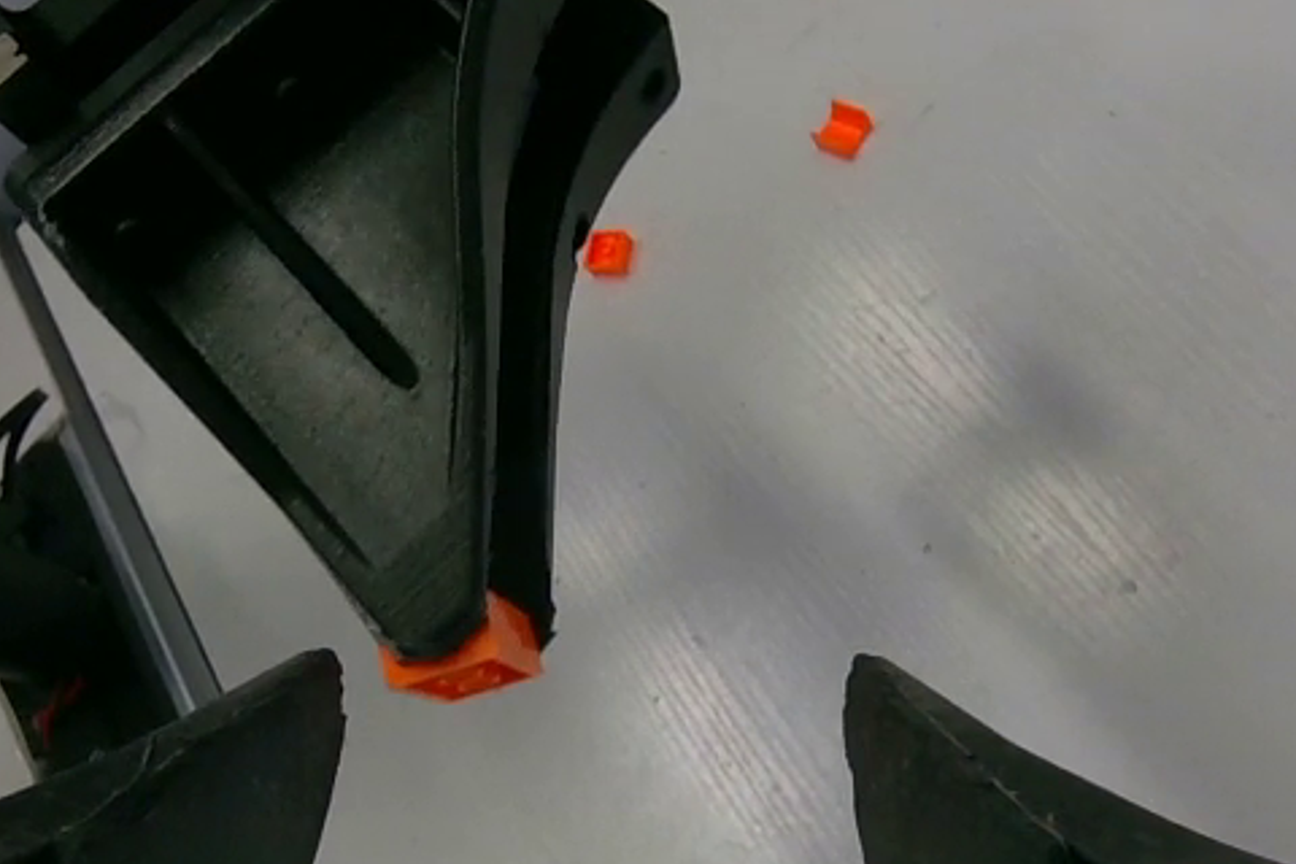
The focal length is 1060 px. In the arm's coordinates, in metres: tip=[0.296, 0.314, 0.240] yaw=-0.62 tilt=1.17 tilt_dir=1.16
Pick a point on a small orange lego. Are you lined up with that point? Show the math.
Small orange lego: at (500, 654)
Going straight down, the gripper lands at: (916, 754)
Gap right in the picture ≈ -0.007 m
Gap up in the picture ≈ 0.003 m
Picture right, in the arm's axes = (cos(yaw), sin(yaw)) = (cos(-0.62), sin(-0.62)) = (0.814, -0.581)
Picture up, in the arm's axes = (-sin(yaw), cos(yaw)) = (0.581, 0.814)
Move = gap right × picture right + gap up × picture up = -0.007 × (0.814, -0.581) + 0.003 × (0.581, 0.814) = (-0.004, 0.007) m
Target = tip + move = (0.296, 0.314) + (-0.004, 0.007) = (0.292, 0.321) m
Distance to move = √((-0.004)² + 0.007²) = 0.008 m
Lined up (within 0.02 m)? 0.008 < 0.02, so yes
